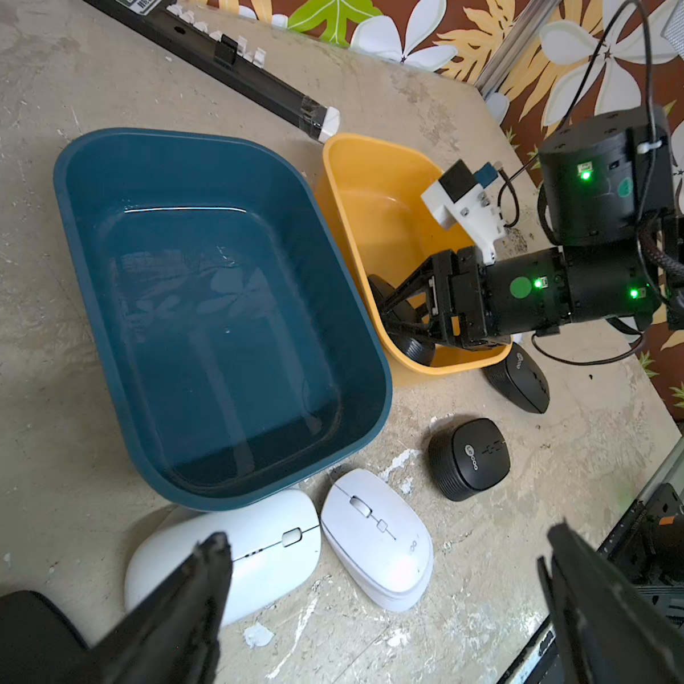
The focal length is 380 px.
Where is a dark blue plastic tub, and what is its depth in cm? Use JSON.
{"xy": [208, 308], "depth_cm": 29.8}
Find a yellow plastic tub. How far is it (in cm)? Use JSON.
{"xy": [375, 196], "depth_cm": 45.3}
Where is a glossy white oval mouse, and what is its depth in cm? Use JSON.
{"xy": [263, 545], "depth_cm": 22.9}
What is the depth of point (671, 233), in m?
0.225
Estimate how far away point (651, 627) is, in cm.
6.5
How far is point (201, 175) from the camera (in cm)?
30.8
